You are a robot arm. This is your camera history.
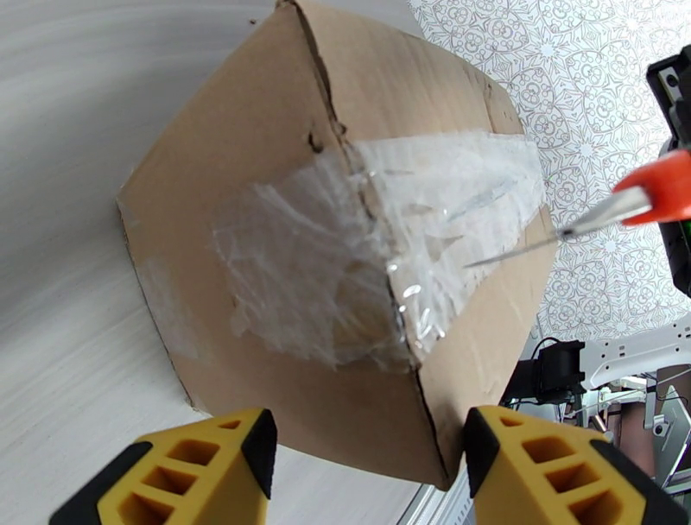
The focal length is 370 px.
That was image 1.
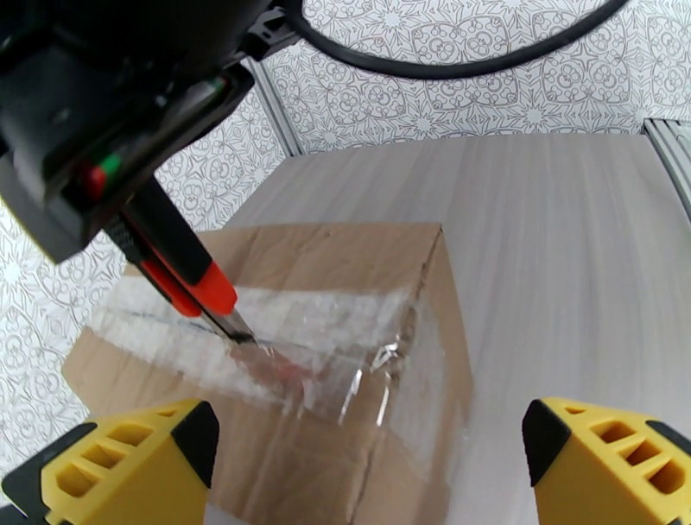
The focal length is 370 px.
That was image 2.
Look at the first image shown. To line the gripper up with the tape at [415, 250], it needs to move 1.0 cm to the right.
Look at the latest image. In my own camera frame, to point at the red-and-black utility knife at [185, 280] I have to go up.
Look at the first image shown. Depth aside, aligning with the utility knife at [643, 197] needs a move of 5.2 cm to the right and 6.9 cm up.
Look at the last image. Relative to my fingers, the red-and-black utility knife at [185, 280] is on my left.
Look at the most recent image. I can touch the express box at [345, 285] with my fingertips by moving 0.9 cm to the left, 0.1 cm up and 7.2 cm forward.
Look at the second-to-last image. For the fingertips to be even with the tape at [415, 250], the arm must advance 1.8 cm.
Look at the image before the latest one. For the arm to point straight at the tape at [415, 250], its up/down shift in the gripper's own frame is 4.5 cm up.
